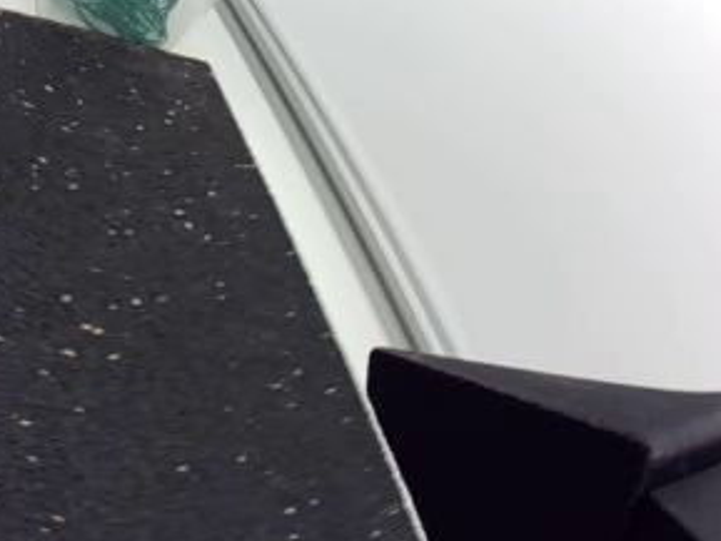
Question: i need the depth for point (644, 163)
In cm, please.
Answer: approx. 40.6 centimetres

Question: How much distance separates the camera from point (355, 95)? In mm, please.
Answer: approx. 575 millimetres

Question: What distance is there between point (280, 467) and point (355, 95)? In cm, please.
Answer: approx. 39.5 centimetres

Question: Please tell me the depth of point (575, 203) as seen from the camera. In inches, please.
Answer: approx. 17.5 inches

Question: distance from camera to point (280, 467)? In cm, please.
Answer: approx. 31.6 centimetres

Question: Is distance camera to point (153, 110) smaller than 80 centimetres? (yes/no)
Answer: yes

